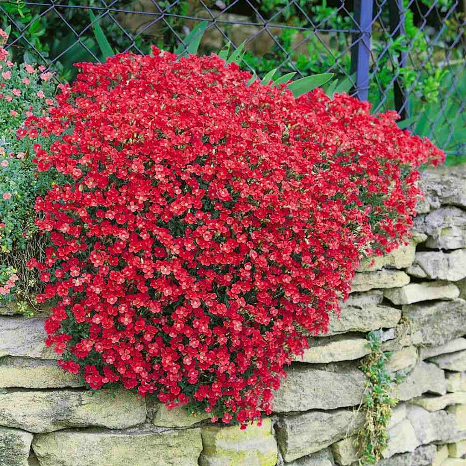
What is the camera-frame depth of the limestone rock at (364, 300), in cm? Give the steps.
Edges: (341, 303), (383, 297)
True span across the line of sight ≈ 20.1 cm
Span in pixels = √((383 − 341)² + (303 − 297)²) = 42 px
Focal length ≈ 580 px
Depth = focal length × true span ÷ span in pixels = 580 × 20.1 ÷ 42 = 277.6 cm
